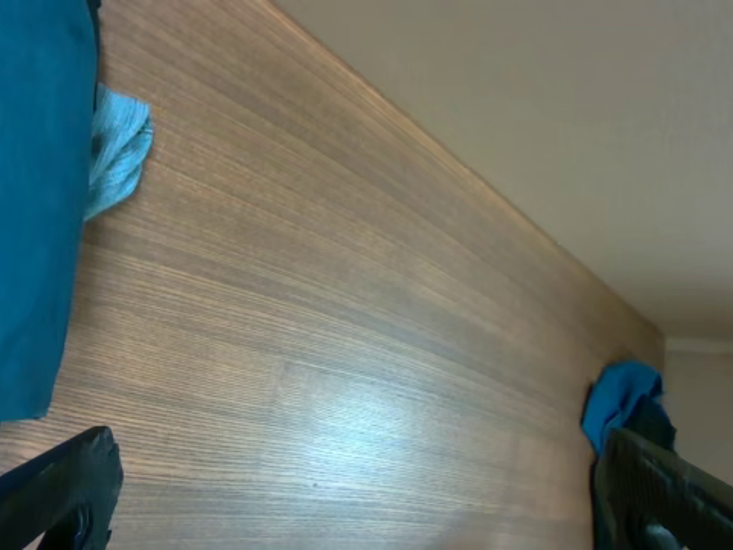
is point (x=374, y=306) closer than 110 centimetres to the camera yes
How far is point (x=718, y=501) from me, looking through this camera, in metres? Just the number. 0.066
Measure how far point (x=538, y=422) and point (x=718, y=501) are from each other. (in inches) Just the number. 25.8
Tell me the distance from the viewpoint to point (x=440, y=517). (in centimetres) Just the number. 51.8
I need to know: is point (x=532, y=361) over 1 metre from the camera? no
